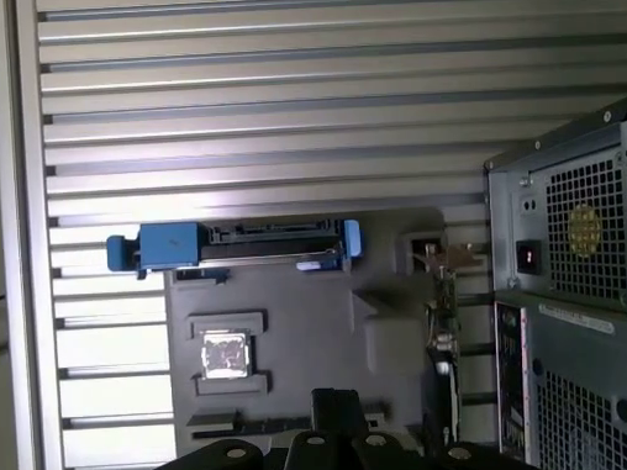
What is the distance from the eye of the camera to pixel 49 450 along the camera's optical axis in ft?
1.206

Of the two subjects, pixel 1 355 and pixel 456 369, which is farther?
pixel 1 355

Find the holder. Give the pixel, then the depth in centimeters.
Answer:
(300, 325), 37.0 centimeters

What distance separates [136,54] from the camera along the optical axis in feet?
1.245

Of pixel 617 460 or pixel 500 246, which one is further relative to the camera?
pixel 500 246

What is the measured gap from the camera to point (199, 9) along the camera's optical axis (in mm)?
382

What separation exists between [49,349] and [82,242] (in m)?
0.088

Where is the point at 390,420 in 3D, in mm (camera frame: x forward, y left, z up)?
(369, -59, -142)

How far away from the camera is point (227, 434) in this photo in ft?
1.134

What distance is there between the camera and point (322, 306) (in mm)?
371

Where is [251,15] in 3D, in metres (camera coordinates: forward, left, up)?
(0.383, 0.049, 0.170)

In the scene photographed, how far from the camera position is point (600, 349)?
9.69 inches

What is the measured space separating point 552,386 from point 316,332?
0.163 meters

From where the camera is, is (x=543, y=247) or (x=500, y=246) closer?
(x=543, y=247)

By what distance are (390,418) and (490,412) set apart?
0.082 metres

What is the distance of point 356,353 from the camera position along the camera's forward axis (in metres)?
0.371

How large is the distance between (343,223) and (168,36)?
25.4 centimetres

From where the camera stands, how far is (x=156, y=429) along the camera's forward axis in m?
0.370
